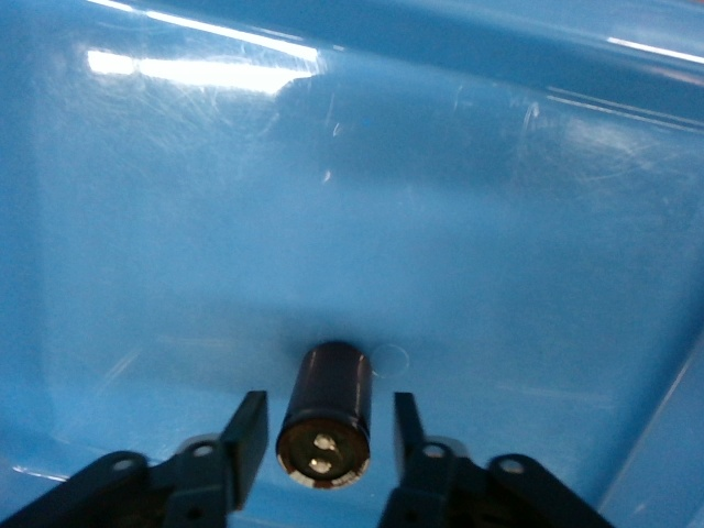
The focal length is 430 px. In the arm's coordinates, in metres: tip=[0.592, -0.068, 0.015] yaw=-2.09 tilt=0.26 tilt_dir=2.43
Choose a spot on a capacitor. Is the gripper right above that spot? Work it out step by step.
Capacitor: at (327, 406)
Going straight down, the gripper lands at: (328, 429)
Error right in the picture: about 0.003 m
Error up in the picture: about 0.028 m
Picture right, in the arm's axes = (cos(yaw), sin(yaw)) = (cos(-2.09), sin(-2.09)) = (-0.496, -0.868)
Picture up, in the arm's axes = (-sin(yaw), cos(yaw)) = (0.868, -0.496)
Move = error right * picture right + error up * picture up = 0.003 * (-0.496, -0.868) + 0.028 * (0.868, -0.496) = (0.023, -0.016) m
Target = tip + move = (0.592, -0.068) + (0.023, -0.016) = (0.615, -0.084) m
Length of the move = sqrt(0.023^2 + (-0.016)^2) = 0.028 m
Lined up (within 0.02 m)? 0.028 >= 0.02, so no
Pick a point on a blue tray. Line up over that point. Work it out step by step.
Blue tray: at (462, 220)
Going straight down, the gripper lands at: (328, 429)
Error right in the picture: about 0.048 m
Error up in the picture: about 0.078 m
Picture right, in the arm's axes = (cos(yaw), sin(yaw)) = (cos(-2.09), sin(-2.09)) = (-0.496, -0.868)
Picture up, in the arm's axes = (-sin(yaw), cos(yaw)) = (0.868, -0.496)
Move = error right * picture right + error up * picture up = 0.048 * (-0.496, -0.868) + 0.078 * (0.868, -0.496) = (0.044, -0.080) m
Target = tip + move = (0.592, -0.068) + (0.044, -0.080) = (0.636, -0.148) m
Length of the move = sqrt(0.044^2 + (-0.080)^2) = 0.091 m
Lined up already (within 0.02 m)? 0.091 >= 0.02, so no
